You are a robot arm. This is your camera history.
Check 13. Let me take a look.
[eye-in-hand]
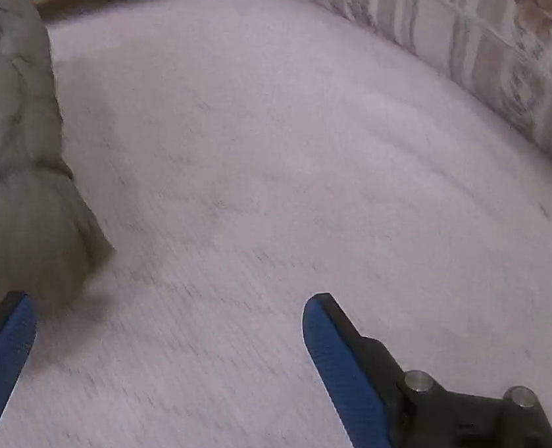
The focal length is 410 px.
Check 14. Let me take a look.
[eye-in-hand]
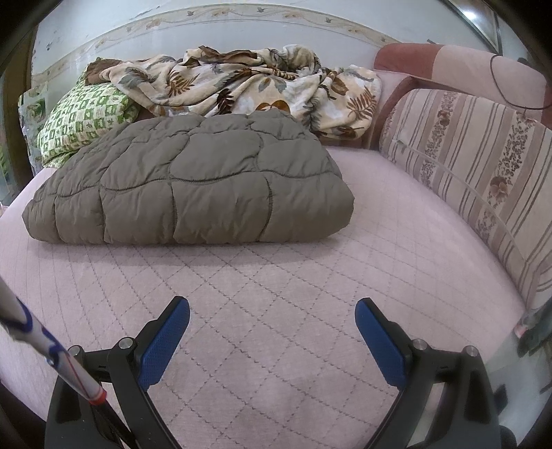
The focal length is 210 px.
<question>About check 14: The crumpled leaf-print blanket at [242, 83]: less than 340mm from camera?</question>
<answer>No</answer>
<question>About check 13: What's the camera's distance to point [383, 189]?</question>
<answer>Around 297mm</answer>
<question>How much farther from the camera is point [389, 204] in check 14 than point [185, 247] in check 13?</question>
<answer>123mm</answer>
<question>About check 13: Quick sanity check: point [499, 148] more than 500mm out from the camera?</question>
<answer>No</answer>
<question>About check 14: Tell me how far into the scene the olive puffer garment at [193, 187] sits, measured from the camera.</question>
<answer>Around 199mm</answer>
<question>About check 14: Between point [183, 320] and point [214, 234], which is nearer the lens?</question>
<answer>Point [183, 320]</answer>
